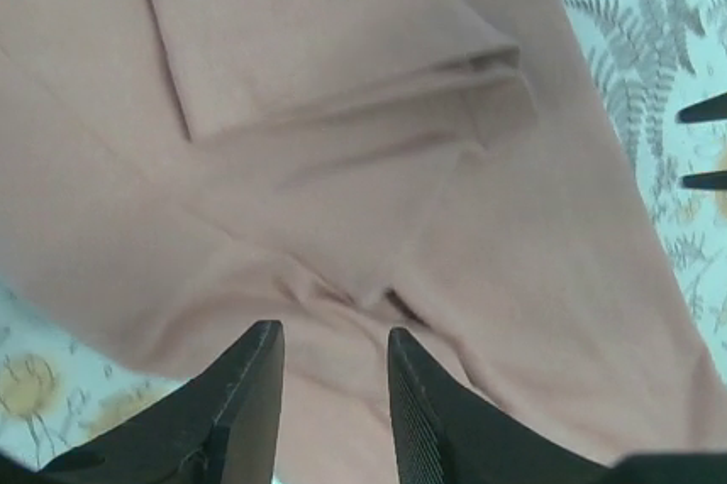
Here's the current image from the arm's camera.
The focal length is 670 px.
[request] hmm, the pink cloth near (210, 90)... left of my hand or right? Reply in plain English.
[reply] With the gripper as reference, the pink cloth near (210, 90) sits to the left.
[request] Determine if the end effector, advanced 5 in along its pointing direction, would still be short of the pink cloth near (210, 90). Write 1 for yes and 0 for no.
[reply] 0
